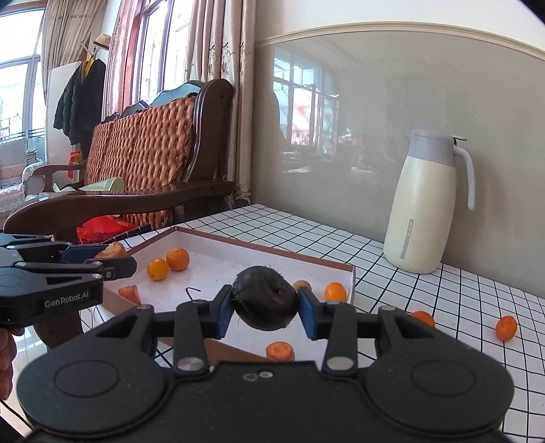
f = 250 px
The image puts the spot at pixel (x=452, y=79) at a depth of 14.8 inches.
Looking at the spot at pixel (x=368, y=263) and the spot at pixel (x=168, y=191), what sits nearer the lens is the spot at pixel (x=368, y=263).
Relative to the camera, the spot at pixel (x=322, y=49) sits at a depth of 22.2 inches.
Checking the spot at pixel (x=456, y=332) against the spot at pixel (x=152, y=55), the farther from the camera turns out to be the spot at pixel (x=152, y=55).
